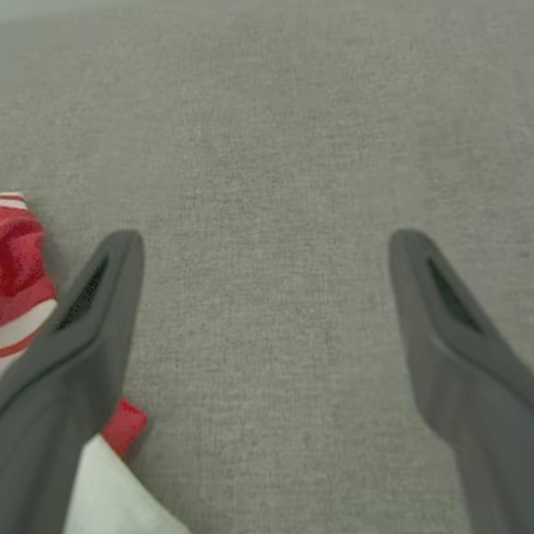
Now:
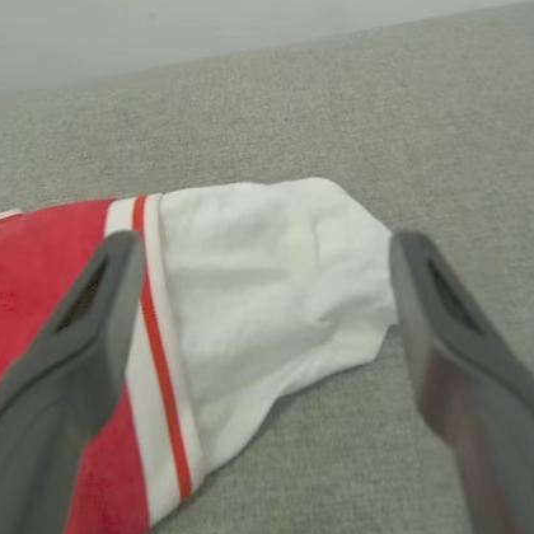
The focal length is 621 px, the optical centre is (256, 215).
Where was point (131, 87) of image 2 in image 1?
[247, 2]
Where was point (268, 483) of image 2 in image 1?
[394, 340]
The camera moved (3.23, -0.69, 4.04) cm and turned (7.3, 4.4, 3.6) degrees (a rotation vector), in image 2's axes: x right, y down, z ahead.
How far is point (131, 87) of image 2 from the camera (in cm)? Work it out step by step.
In image 1: (247, 2)
Lens distortion: small
Without the rotation = (247, 2) rotated by (-7.3, -4.4, -3.6) degrees = (190, 89)
Shift in x = 190 - 131 = 59 px
Pixels from centre = 190 - 256 = -66 px
Depth = (focal length * move right - pixels from centre * move ahead) / shift = (621 * 3.23 - (-66) * 4.04) / 59 = (2005.83 - (-266.64)) / 59 = 2272.47 / 59 = 38.5 cm
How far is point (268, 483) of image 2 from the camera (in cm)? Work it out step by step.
In image 1: (394, 340)
Lens distortion: small
Without the rotation = (394, 340) rotated by (-7.3, -4.4, -3.6) degrees = (359, 415)
Shift in x = 359 - 268 = 91 px
Pixels from centre = 359 - 256 = 103 px
Depth = (focal length * move right - pixels from centre * move ahead) / shift = (621 * 3.23 - 103 * 4.04) / 91 = (2005.83 - 416.12) / 91 = 1589.71 / 91 = 17.5 cm
